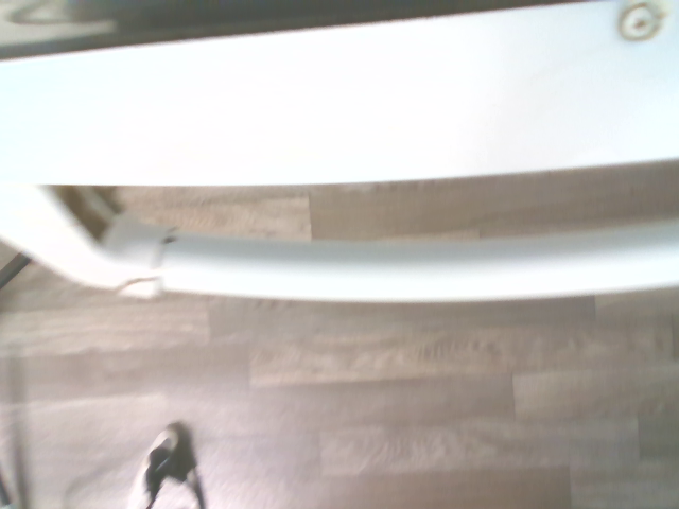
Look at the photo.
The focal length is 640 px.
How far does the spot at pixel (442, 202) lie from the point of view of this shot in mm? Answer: 848
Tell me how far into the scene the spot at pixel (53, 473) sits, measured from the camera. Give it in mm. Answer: 890
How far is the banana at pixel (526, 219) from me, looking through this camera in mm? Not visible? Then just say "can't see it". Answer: can't see it
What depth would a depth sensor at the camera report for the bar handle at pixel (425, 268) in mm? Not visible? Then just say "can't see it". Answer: 227
